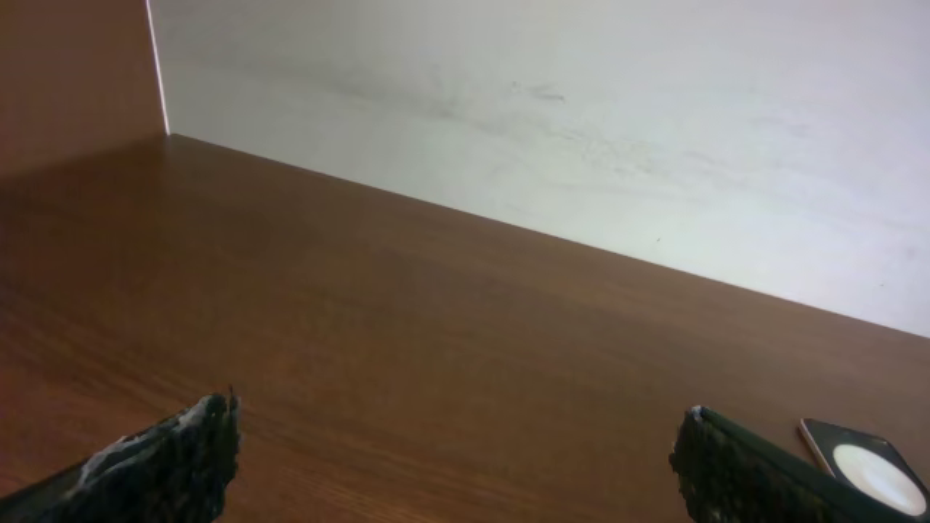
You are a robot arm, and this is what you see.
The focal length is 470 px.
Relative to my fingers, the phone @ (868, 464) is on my right.
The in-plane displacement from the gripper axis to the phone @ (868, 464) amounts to 30.7 cm right and 22.2 cm down.
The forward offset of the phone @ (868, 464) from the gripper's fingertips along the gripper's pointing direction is 18.2 cm.
